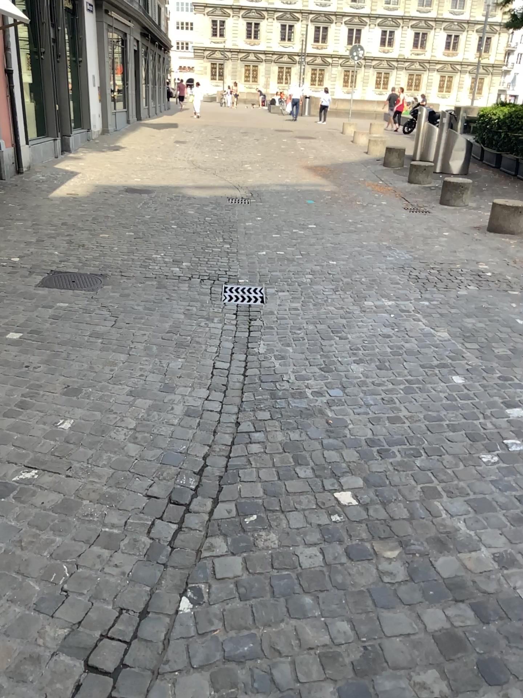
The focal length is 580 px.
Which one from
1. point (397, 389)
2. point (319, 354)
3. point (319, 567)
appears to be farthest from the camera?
point (319, 354)

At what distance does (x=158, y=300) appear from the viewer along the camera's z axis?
15.3 feet

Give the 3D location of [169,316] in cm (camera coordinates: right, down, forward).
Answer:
(-69, -19, 436)

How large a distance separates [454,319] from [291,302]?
4.26 ft

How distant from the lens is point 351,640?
1.80 metres

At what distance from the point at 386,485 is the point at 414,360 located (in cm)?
142

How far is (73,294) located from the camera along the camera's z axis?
4656 millimetres

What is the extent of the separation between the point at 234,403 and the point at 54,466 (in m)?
1.04

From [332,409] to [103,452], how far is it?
1241mm

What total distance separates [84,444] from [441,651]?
1.74 meters

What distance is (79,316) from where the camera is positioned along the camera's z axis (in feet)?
13.8

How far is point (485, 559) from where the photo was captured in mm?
2131

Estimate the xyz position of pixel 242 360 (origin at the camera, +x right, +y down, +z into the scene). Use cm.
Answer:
(-12, 12, 376)

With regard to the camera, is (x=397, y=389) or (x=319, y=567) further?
(x=397, y=389)

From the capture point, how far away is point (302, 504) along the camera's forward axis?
2.42m

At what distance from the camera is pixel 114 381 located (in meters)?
3.32

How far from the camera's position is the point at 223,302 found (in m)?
4.74

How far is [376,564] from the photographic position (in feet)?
6.90

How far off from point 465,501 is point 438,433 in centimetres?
55

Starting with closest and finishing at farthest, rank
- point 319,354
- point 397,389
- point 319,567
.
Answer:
1. point 319,567
2. point 397,389
3. point 319,354

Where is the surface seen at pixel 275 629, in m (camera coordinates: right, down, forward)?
(0.05, 0.91, 1.82)

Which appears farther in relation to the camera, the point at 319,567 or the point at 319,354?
the point at 319,354
